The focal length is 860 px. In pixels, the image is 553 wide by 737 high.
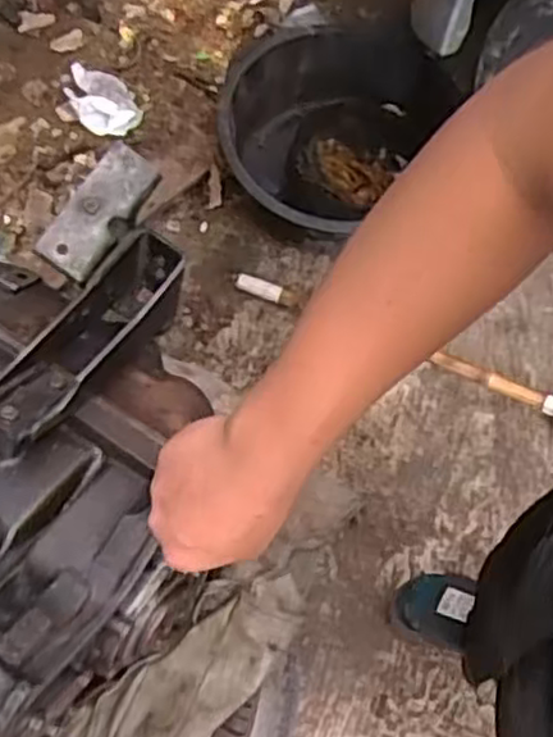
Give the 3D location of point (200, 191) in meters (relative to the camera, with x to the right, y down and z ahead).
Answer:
(-0.138, -0.323, 1.560)

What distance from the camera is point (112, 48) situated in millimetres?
1680

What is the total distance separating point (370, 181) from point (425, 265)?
3.933 feet

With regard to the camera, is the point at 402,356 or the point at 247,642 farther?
the point at 247,642

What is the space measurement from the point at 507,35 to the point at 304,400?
104.4 cm

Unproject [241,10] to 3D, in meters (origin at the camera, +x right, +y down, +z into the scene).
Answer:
(-0.071, -0.730, 1.737)

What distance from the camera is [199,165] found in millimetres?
1534

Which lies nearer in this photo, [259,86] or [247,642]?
[247,642]

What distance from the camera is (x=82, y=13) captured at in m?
1.65

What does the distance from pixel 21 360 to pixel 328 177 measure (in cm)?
99.1

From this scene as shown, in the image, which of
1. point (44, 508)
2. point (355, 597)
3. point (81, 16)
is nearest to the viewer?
point (44, 508)

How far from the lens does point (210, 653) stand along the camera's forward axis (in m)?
0.71

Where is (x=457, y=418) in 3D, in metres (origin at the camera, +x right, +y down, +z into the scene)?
(0.306, 0.083, 1.439)

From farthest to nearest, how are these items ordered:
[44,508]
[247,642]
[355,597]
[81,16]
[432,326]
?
[81,16]
[355,597]
[247,642]
[44,508]
[432,326]

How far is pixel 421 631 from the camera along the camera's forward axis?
1.25 meters

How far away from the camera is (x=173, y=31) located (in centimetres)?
172.7

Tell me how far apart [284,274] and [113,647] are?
39.38 inches

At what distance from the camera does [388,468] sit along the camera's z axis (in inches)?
55.16

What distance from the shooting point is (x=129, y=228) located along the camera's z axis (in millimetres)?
666

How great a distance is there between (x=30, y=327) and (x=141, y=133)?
1007 millimetres

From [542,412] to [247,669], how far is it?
86.9cm

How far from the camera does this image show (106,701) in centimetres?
72.3

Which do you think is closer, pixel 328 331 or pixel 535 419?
pixel 328 331
